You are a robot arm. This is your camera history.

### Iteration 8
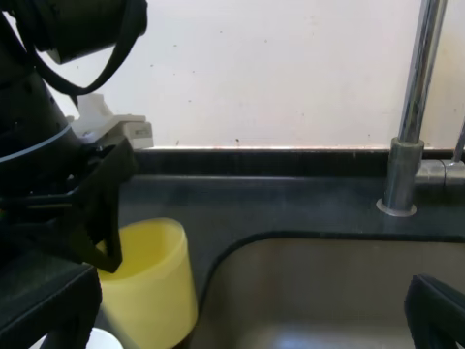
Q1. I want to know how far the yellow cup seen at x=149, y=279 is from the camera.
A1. 8.4 in

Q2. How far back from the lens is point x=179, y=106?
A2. 19.5 in

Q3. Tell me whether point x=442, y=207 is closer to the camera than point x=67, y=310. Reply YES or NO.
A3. NO


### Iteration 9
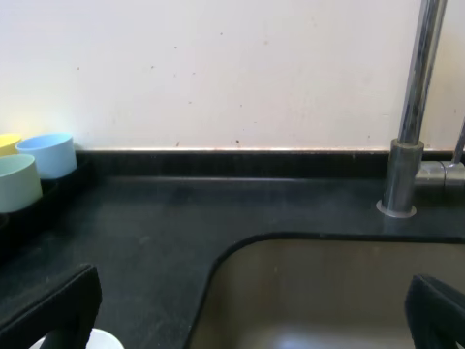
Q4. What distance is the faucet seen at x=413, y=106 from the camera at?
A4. 13.3 in

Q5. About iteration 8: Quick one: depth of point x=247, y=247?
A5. 14.3 in


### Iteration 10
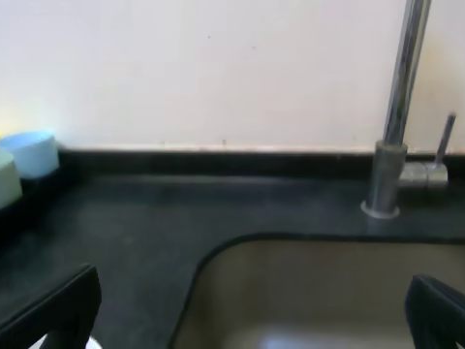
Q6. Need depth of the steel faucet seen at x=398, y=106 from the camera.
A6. 13.5 in


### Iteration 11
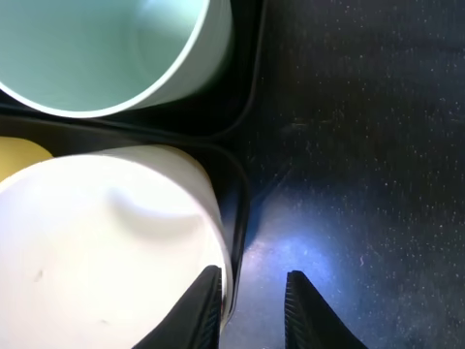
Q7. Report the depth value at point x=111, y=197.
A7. 5.2 in

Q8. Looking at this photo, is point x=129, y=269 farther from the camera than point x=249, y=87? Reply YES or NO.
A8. NO

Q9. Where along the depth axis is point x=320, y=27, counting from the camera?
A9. 5.6 in

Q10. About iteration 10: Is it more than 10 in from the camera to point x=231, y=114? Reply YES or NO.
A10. YES

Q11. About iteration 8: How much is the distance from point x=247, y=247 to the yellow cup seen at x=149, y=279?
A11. 6.5 in

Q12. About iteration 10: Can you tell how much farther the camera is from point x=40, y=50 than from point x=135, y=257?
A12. 4.7 in

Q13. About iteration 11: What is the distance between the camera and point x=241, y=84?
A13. 6.0 in

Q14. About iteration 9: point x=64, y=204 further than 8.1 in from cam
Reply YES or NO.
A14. YES

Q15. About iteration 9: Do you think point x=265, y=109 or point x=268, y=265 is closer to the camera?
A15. Point x=268, y=265

